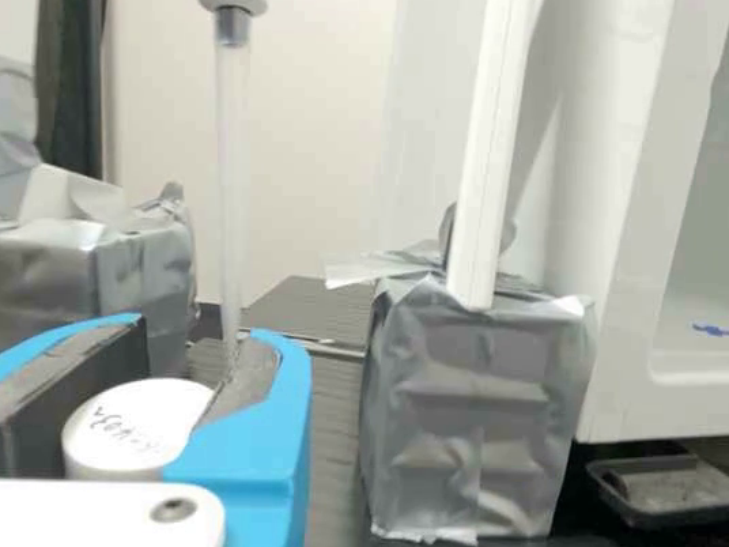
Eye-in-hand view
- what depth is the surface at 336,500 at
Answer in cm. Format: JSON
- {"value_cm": 29.9}
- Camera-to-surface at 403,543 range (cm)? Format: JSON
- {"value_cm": 27.0}
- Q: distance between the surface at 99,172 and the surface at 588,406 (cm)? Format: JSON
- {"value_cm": 116.6}
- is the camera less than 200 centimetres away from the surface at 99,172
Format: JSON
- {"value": true}
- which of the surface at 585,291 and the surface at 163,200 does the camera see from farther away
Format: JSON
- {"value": "surface at 163,200"}
